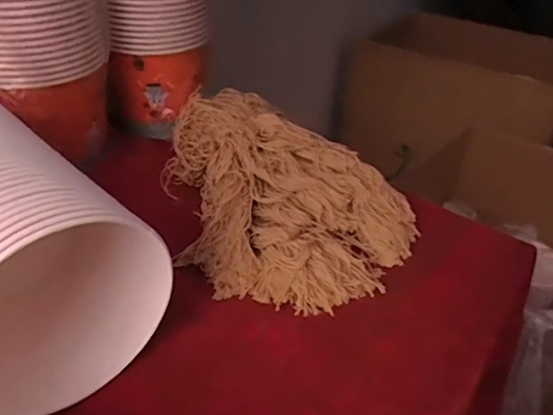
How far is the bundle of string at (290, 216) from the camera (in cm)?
56.6
